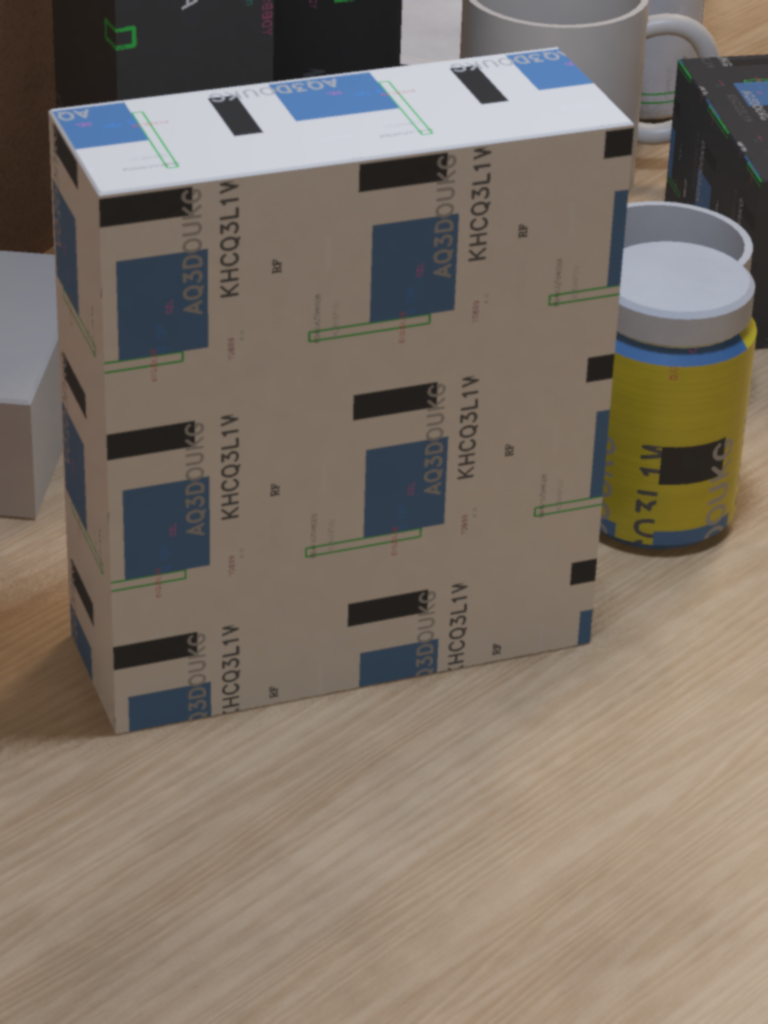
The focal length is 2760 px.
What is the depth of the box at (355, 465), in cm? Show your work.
Physical span ≈ 21.2 cm
Endpoints: (339, 74), (364, 685)
Span in the image = √((364 - 339)² + (685 - 74)²) = 612 px
Depth = focal length · physical span / span in the image = 2760 · 21.2 / 612 = 95.6 cm
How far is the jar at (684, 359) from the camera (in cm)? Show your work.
Physical span ≈ 11.3 cm
Endpoints: (668, 548), (694, 244)
Span in the image = √((694 - 668)² + (548 - 244)²) = 305 px
Depth = focal length · physical span / span in the image = 2760 · 11.3 / 305 = 102.3 cm
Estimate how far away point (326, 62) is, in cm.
122.1
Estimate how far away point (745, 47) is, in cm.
143.0
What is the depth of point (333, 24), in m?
1.211
